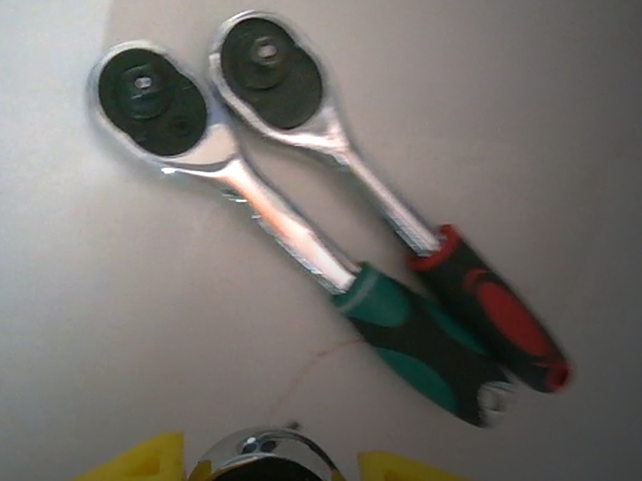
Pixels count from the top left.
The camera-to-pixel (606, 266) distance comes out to 19.8 cm.
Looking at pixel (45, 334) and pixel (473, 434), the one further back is pixel (473, 434).
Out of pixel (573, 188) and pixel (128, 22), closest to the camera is pixel (128, 22).
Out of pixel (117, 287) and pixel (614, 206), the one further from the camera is pixel (614, 206).
